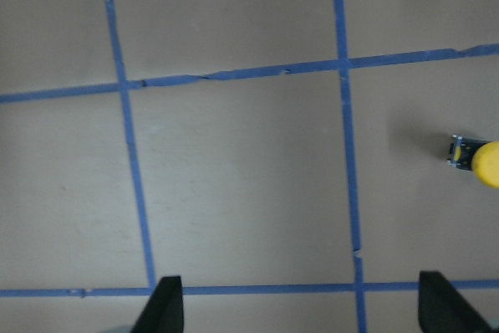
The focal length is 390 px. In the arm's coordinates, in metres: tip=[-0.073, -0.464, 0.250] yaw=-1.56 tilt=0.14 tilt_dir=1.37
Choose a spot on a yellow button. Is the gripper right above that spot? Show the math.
Yellow button: at (498, 164)
Where the gripper would land: (314, 175)
Error right in the image ≈ 0.151 m
Error up in the image ≈ 0.022 m
Image right, in the arm's axes = (cos(yaw), sin(yaw)) = (cos(-1.56), sin(-1.56)) = (0.011, -1.000)
Image up, in the arm's axes = (-sin(yaw), cos(yaw)) = (1.000, 0.011)
Move = error right * image right + error up * image up = 0.151 * (0.011, -1.000) + 0.022 * (1.000, 0.011) = (0.024, -0.151) m
Target = tip + move = (-0.073, -0.464) + (0.024, -0.151) = (-0.049, -0.615) m
Distance to move = sqrt(0.024^2 + (-0.151)^2) = 0.153 m
Lined up (within 0.02 m)? 0.153 >= 0.02, so no
